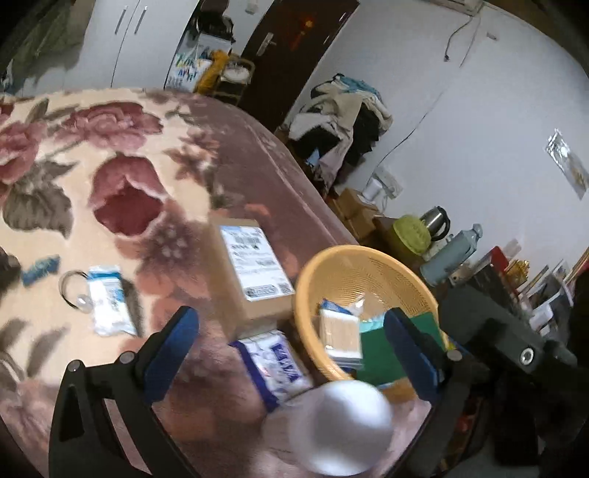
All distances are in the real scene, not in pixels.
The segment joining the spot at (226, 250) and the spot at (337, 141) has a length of 55 inches.
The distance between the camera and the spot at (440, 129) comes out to 45 inches.
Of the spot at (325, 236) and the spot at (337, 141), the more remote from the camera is the spot at (337, 141).
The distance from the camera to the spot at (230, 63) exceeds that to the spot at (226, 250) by 36 inches.
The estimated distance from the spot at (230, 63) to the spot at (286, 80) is 37 inches.
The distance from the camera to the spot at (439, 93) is 42 inches.
